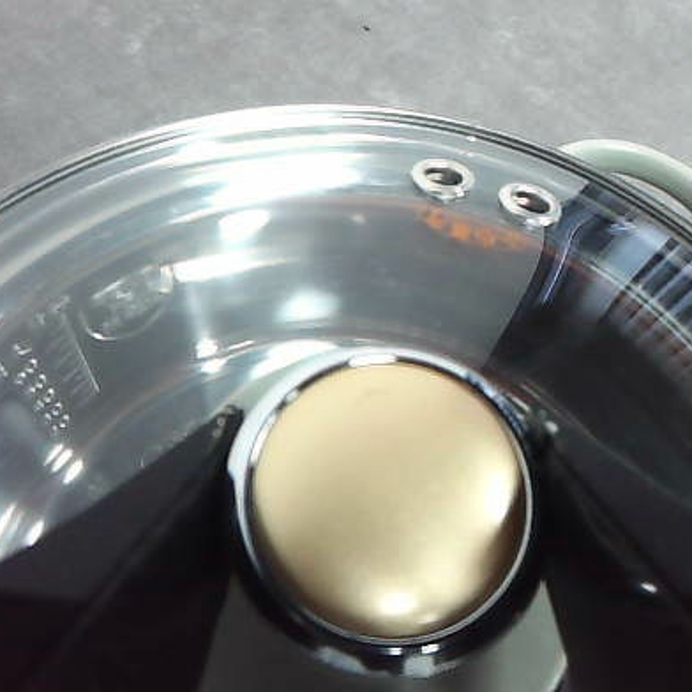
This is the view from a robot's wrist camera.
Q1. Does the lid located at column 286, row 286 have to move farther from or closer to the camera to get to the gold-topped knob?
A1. closer

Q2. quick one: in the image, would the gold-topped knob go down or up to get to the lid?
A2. up

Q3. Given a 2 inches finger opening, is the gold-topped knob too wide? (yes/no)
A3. no

